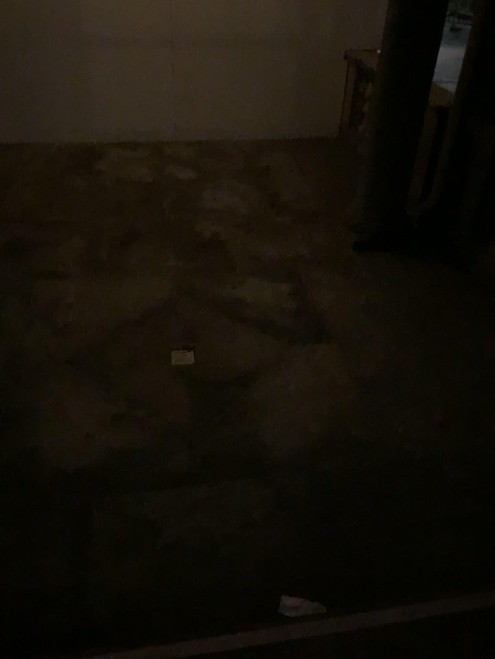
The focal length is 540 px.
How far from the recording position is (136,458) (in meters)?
2.71

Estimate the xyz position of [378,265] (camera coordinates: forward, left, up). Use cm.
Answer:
(444, -108, 47)

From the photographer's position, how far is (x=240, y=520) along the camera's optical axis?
2.45 metres

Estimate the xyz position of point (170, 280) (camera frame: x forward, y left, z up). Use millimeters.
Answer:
(4121, 577, 317)

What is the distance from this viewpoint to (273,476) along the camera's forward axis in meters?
2.65

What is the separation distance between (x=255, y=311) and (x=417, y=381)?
1.19 meters

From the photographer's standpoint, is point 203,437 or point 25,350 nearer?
point 203,437

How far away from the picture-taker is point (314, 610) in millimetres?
2035

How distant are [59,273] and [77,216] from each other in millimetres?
1033

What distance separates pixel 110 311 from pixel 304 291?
1.41 meters

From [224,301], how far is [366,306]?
1.02 metres

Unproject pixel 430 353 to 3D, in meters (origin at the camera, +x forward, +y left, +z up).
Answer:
(3.49, -1.18, -0.19)

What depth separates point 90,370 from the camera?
3.23m

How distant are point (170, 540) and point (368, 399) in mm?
1394

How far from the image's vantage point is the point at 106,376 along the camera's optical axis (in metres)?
3.20

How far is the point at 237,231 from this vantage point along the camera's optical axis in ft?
15.8

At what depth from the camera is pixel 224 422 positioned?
2.94 meters

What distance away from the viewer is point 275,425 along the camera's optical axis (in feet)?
9.64

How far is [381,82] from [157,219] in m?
2.22
